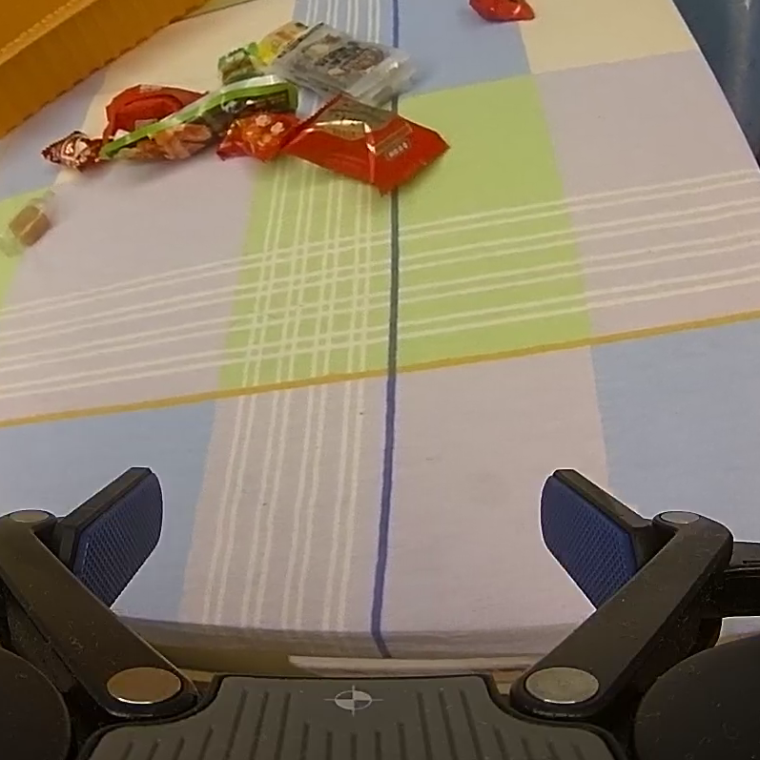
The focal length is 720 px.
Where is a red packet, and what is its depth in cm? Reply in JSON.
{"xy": [351, 137], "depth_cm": 32.9}
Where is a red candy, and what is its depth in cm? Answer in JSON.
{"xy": [494, 4], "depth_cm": 39.5}
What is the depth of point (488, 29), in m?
0.400
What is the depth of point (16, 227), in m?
0.389
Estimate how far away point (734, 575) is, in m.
0.080
